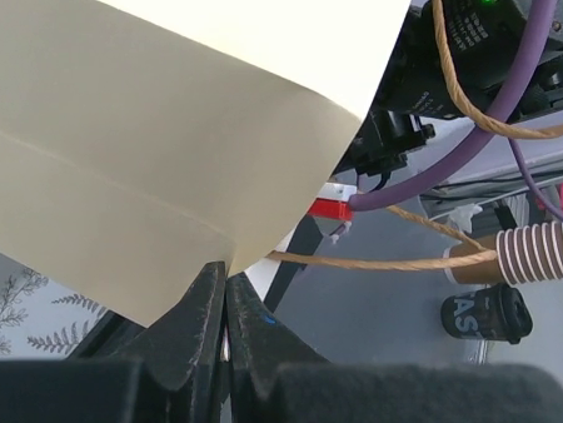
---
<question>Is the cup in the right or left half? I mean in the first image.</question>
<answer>Right</answer>
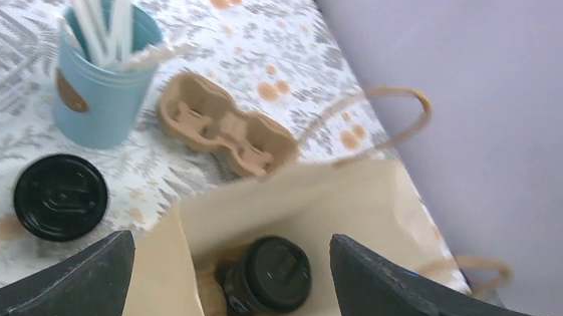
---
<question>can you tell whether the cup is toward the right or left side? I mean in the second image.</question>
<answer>Left</answer>
